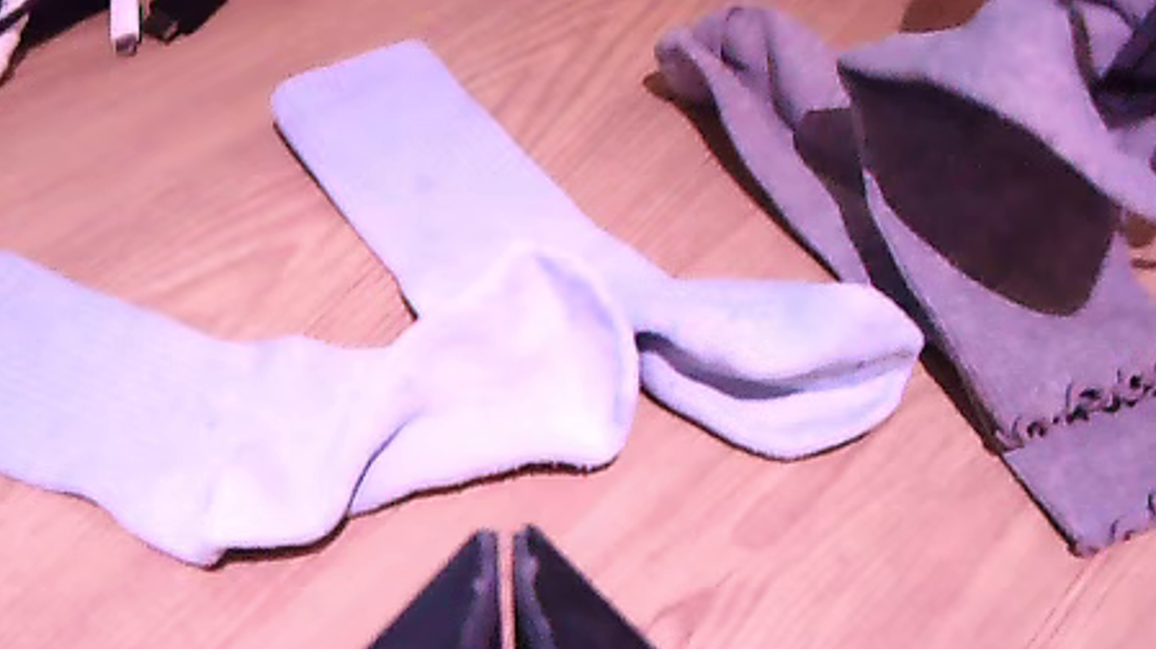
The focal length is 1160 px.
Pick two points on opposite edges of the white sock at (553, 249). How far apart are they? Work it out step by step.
Actual span ≈ 23.5 cm
Edges: (273, 98), (875, 424)
Span in pixels = √((875 - 273)² + (424 - 98)²) = 685 px
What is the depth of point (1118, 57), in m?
0.308
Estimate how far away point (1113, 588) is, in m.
0.320
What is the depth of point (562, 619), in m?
0.107
